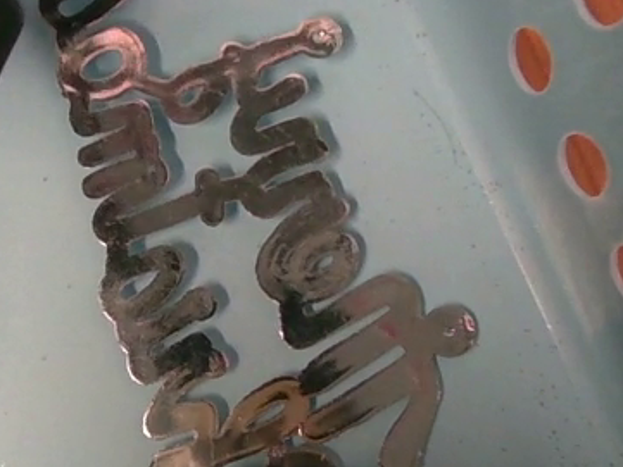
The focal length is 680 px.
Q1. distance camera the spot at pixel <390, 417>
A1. 9.5 cm

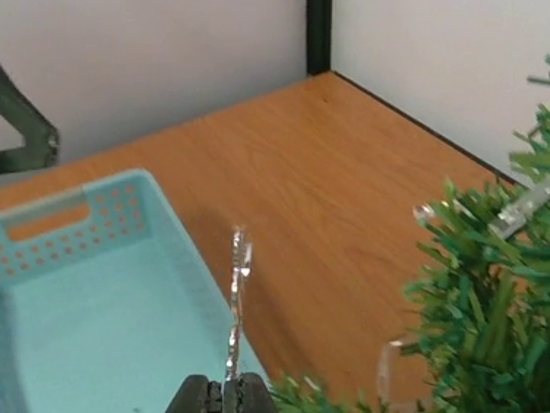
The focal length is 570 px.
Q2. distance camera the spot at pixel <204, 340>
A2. 49.2 cm

